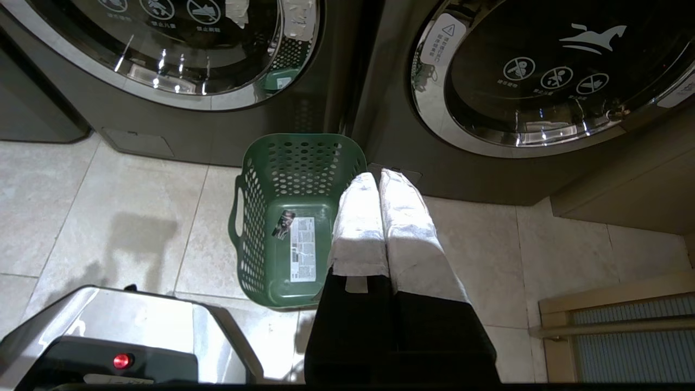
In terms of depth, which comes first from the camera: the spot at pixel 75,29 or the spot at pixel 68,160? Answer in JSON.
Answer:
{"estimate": "spot at pixel 75,29"}
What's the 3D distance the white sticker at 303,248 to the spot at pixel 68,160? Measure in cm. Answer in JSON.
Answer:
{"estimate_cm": 74.7}
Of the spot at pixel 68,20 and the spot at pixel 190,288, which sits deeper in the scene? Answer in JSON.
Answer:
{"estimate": "spot at pixel 190,288"}
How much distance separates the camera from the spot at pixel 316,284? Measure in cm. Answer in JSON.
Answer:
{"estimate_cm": 98.5}
